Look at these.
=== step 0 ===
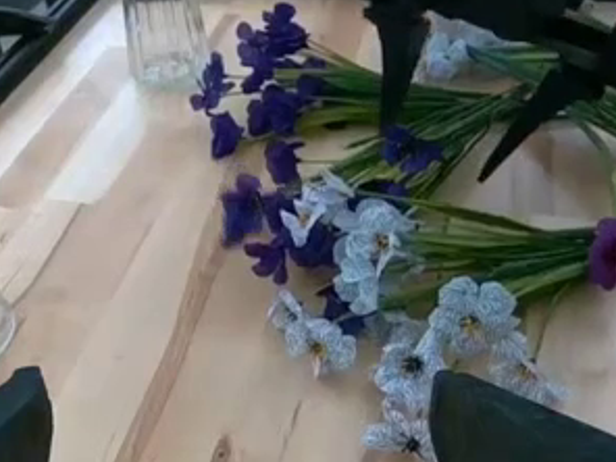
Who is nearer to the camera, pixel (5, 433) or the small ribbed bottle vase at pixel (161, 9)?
Pixel (5, 433)
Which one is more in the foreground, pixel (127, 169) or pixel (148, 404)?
Pixel (148, 404)
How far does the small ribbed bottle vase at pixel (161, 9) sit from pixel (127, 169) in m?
0.131 meters
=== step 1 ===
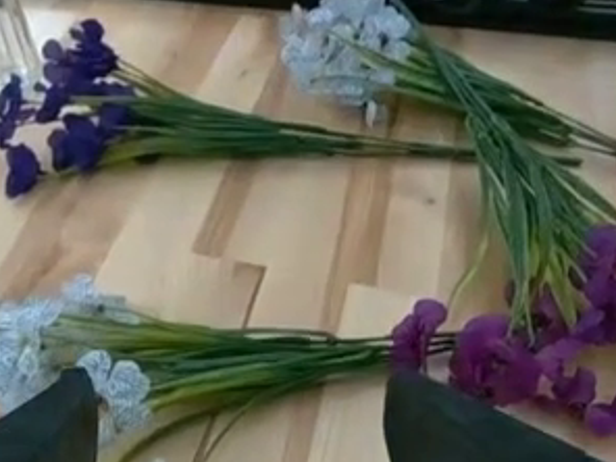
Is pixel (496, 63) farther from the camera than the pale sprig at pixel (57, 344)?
Yes
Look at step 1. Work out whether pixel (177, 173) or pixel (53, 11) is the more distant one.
Pixel (53, 11)
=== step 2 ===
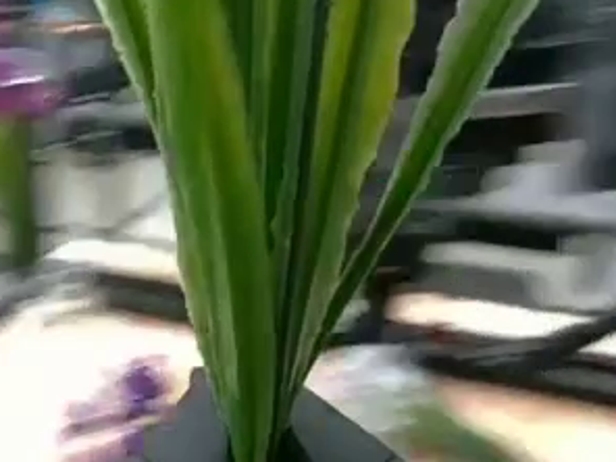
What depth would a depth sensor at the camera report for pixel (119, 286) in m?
0.735 meters
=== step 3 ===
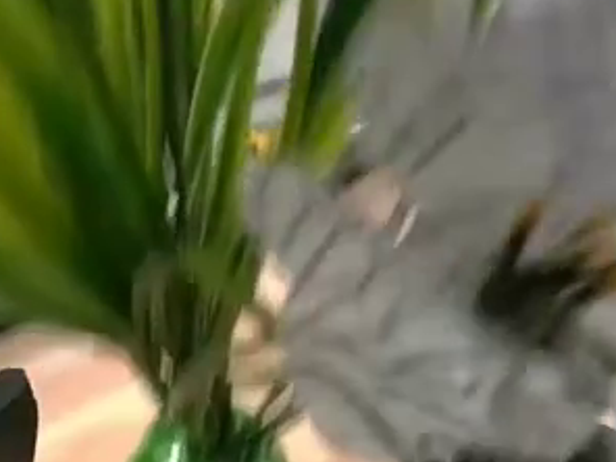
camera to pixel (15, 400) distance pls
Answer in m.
0.087 meters
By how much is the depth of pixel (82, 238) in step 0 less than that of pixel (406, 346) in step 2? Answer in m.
0.248 meters
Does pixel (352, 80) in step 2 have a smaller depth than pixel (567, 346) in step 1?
Yes
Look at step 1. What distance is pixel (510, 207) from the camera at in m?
0.369 meters
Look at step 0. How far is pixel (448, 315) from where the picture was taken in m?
0.324 meters
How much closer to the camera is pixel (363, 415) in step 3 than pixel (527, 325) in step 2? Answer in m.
0.633 meters
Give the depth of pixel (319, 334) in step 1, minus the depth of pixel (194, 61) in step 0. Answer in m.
-0.221 meters
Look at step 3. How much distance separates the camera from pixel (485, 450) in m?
0.098 meters
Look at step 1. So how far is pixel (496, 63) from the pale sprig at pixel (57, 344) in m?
0.382 meters
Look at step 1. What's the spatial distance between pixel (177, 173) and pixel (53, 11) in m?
0.251 meters
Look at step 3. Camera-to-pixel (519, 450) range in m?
0.091 meters
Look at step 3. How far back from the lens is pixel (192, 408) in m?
0.190 meters
